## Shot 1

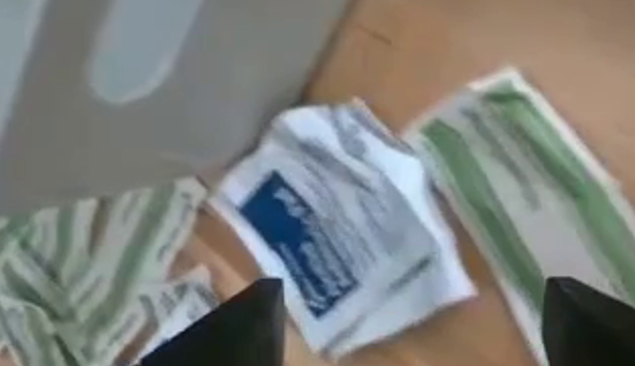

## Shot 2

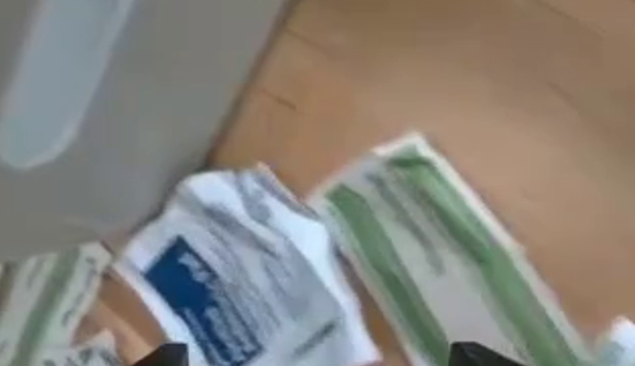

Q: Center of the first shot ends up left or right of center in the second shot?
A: left
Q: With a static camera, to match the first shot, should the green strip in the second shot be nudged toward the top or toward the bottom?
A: toward the top
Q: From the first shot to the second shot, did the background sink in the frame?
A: yes
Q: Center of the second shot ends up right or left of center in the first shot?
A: right
